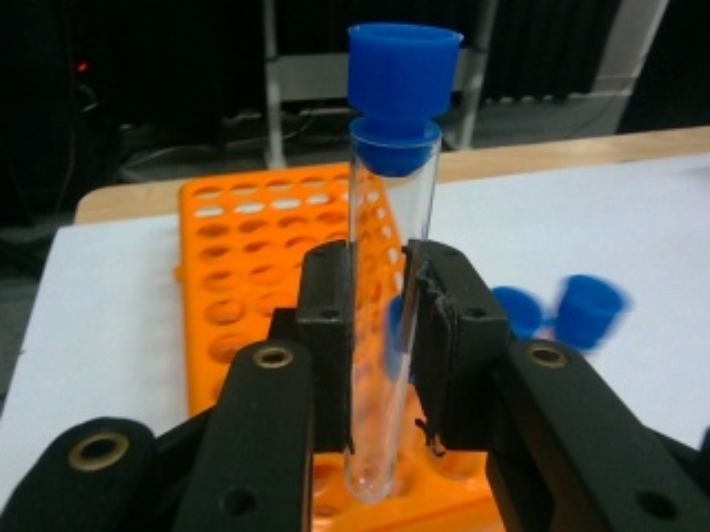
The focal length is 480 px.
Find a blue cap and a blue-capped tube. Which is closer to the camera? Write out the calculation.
Blue cap: pixel (591, 307), depth ≈ 12.3 cm
Blue-capped tube: pixel (402, 56), depth ≈ 5.7 cm
Compare the depths: 5.7 < 12.3
Closer: blue-capped tube
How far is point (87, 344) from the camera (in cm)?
26.5
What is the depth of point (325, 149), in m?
1.93
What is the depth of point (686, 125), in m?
1.31
